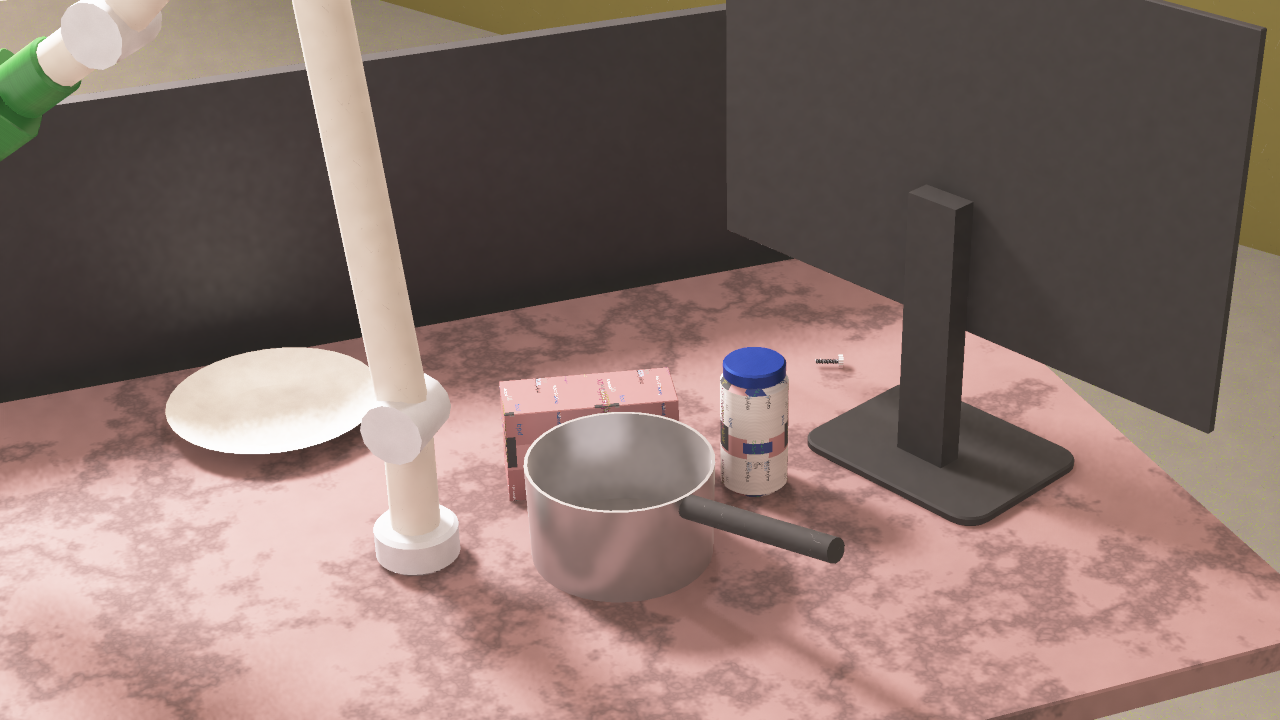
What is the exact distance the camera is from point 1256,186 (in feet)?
13.730

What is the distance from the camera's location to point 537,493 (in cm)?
174.9

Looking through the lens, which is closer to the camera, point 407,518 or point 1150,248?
point 1150,248

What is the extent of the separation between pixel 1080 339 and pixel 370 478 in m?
0.685

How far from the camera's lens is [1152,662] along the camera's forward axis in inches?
65.73

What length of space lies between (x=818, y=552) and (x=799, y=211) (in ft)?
1.556

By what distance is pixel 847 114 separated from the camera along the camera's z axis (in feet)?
6.202

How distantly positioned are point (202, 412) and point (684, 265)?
0.598 m

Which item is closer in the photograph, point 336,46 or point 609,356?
point 336,46

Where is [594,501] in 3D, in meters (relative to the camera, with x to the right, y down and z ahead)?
(-0.043, 0.133, 1.897)

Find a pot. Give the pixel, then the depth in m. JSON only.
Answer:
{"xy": [633, 479], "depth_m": 1.891}

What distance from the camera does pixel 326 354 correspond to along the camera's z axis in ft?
6.982

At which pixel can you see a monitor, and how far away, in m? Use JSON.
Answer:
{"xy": [1000, 206], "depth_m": 1.788}

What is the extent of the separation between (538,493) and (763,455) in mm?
242

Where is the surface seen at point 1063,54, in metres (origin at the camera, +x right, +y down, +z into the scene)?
(0.352, -0.254, 1.677)

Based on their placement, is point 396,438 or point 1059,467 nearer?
point 396,438

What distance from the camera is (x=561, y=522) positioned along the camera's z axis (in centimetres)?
173.8

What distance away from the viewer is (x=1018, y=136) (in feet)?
5.723

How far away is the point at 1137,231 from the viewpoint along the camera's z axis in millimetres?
1684
